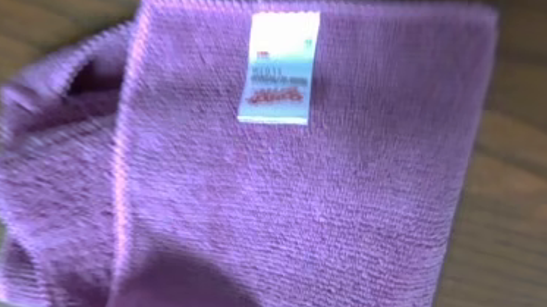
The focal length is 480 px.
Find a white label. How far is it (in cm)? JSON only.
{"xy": [283, 33], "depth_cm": 15.2}
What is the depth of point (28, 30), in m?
0.182
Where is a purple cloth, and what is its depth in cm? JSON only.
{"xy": [195, 221], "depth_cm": 16.4}
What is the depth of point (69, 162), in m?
0.167
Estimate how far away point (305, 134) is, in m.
0.155
